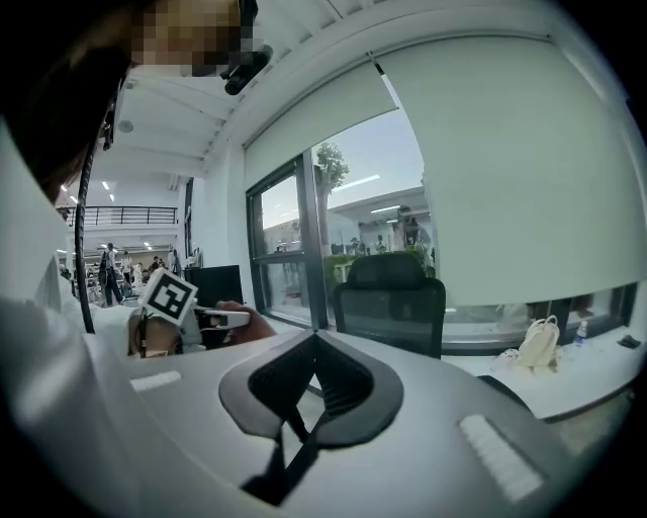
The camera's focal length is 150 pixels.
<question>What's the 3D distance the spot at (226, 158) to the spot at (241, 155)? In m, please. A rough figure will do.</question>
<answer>0.20</answer>
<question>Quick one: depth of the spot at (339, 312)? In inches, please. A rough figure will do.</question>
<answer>28</answer>
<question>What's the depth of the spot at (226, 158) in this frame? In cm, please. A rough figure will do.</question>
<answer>152</answer>
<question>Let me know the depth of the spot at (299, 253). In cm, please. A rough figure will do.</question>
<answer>127</answer>
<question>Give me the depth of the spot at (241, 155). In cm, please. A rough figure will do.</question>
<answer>163</answer>
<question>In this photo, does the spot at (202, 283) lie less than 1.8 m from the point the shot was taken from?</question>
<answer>Yes</answer>
